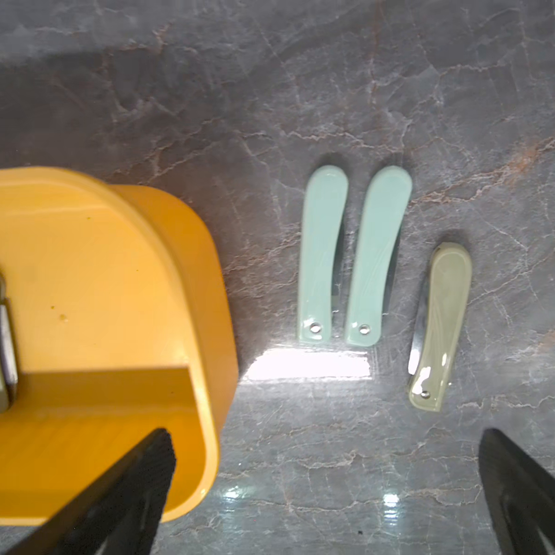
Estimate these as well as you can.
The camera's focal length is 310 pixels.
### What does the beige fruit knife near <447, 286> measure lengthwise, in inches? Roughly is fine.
4in

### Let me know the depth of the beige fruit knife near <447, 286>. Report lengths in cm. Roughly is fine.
17cm

